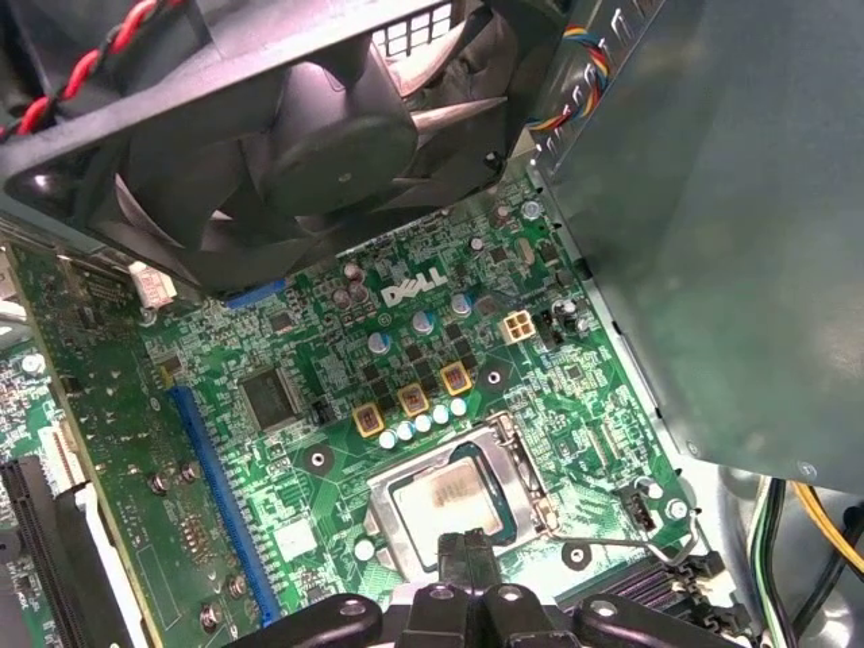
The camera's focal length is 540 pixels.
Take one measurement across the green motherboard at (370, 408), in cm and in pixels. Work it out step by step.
Actual size ≈ 18.4 cm
Edge pixels: (81, 457), (622, 367)
Size in pixels = √((622 − 81)² + (457 − 367)²) = 548 px
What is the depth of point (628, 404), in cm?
21.2
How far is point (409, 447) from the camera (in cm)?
20.5
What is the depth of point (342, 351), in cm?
20.9
